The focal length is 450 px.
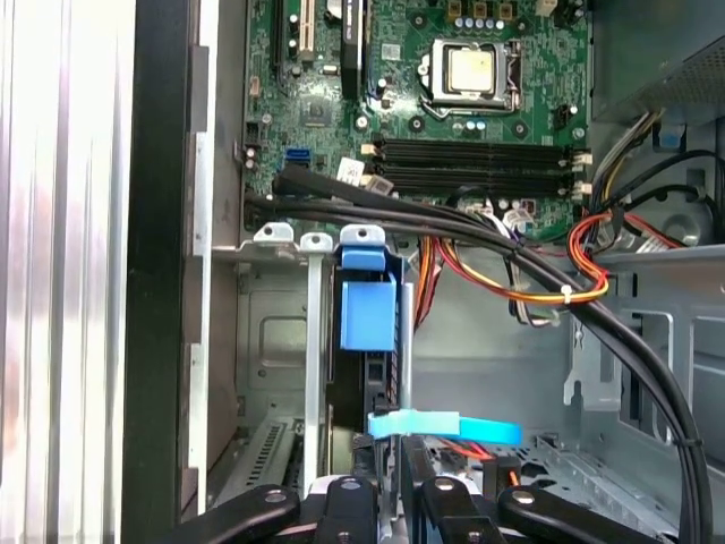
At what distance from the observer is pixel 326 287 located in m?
0.18

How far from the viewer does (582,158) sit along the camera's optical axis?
0.30 meters

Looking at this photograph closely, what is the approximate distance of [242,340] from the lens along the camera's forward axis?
321mm

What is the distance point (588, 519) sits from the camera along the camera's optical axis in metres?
0.10

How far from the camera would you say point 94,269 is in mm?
320

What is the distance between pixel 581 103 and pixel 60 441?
0.45 m

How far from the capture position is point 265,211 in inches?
10.97

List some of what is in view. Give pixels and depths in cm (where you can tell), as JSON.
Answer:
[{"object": "light-blue data cable", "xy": [448, 428]}, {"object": "blue handle", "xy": [368, 299], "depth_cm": 17.3}]

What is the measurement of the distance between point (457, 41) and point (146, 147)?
0.812 feet

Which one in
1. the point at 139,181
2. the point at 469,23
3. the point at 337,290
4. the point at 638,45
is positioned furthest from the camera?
the point at 469,23

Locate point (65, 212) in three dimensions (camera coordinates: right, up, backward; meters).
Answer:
(-0.214, 0.047, -0.319)

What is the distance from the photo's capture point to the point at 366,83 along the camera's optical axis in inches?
11.99

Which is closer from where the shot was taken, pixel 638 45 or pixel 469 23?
pixel 638 45

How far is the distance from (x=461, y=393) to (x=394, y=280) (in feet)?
0.61

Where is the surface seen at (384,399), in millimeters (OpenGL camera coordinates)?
(9, -49, -179)

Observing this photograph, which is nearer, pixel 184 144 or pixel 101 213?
pixel 184 144

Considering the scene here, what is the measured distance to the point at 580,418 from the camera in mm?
336

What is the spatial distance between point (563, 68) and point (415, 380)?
0.830 feet
